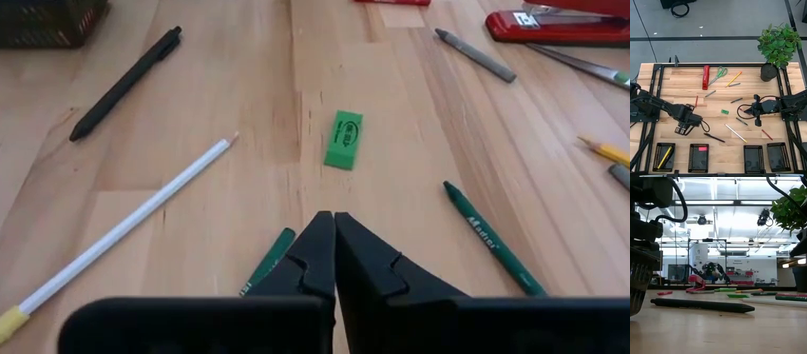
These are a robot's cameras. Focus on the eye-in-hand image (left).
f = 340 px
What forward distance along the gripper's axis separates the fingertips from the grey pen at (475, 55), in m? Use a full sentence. The remaining forward travel before the fingers are even with the grey pen at (475, 55) is 0.23 m.
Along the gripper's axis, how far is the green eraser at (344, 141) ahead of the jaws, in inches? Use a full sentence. The forward distance from the fingertips along the approach axis to the green eraser at (344, 141) is 5 in.
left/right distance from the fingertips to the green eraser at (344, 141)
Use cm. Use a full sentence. With respect to the gripper tips, the lateral displacement of the green eraser at (344, 141) is 2 cm to the right.
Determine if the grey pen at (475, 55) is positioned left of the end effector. Nope.
